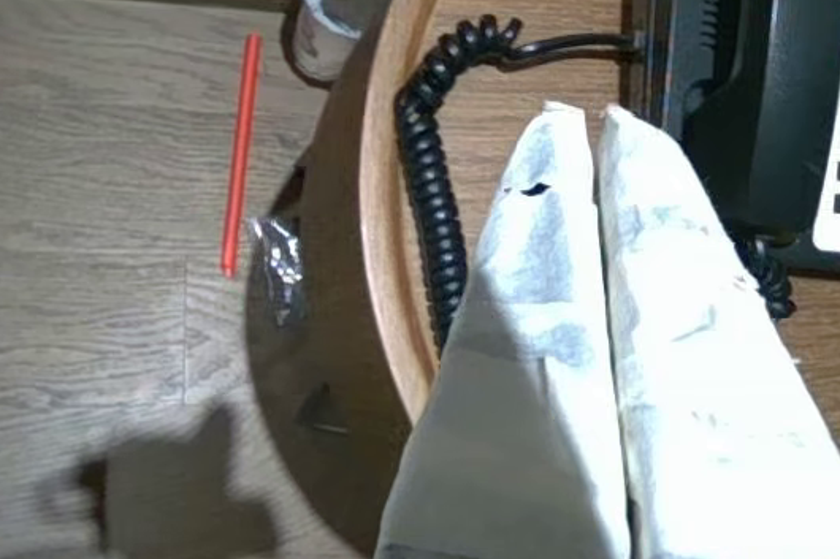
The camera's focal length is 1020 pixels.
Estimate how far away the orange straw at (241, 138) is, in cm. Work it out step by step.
Actual size ≈ 23.5 cm
Edges: (226, 276), (254, 33)
Size in the image = √((254 − 226)² + (276 − 33)²) = 245 px
Depth = focal length × actual size ÷ size in the image = 1020 × 23.5 ÷ 245 = 97.8 cm
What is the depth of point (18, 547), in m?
0.828
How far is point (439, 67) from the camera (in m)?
0.371
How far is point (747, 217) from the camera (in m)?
0.350
